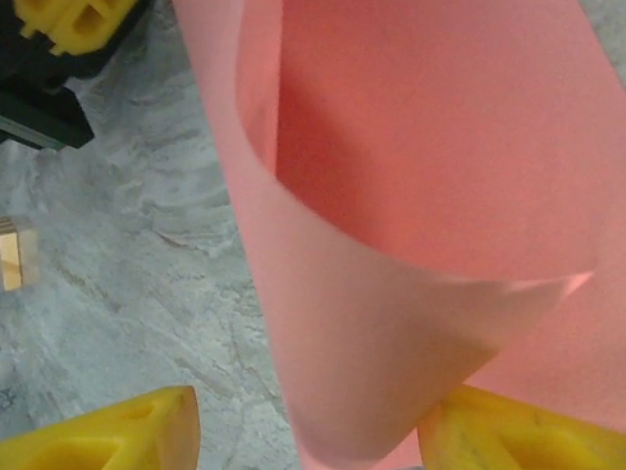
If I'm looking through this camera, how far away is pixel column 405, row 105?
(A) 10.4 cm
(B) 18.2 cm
(A)
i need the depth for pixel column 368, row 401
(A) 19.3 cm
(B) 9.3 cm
(B)
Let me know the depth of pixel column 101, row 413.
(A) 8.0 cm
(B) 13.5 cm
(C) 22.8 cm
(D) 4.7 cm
(A)
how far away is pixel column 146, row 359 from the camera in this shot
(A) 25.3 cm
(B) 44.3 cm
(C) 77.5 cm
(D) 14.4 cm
(A)
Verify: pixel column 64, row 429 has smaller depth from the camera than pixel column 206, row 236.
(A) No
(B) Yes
(B)
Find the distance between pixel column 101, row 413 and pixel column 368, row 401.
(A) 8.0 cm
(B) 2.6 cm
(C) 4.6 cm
(C)
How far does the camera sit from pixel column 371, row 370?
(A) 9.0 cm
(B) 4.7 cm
(A)
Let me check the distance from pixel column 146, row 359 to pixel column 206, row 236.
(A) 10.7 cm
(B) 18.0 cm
(A)
